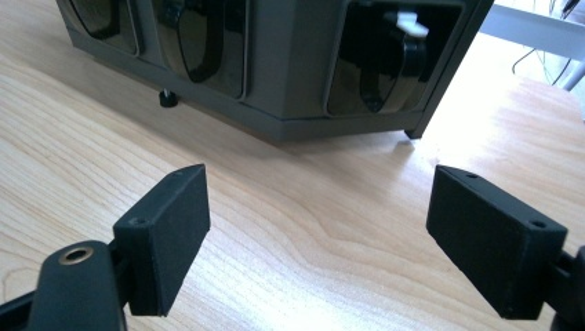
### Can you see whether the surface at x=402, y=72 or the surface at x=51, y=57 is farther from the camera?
The surface at x=51, y=57

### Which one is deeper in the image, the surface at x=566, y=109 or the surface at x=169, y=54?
The surface at x=566, y=109

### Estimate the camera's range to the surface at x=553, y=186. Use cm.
Approximately 23.3 centimetres

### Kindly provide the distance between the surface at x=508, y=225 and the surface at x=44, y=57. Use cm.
Approximately 38.9 centimetres

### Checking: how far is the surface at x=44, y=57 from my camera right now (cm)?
Approximately 29.3 centimetres

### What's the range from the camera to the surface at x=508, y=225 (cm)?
Approximately 6.9 centimetres

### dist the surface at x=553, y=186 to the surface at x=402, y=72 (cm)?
Approximately 17.6 centimetres

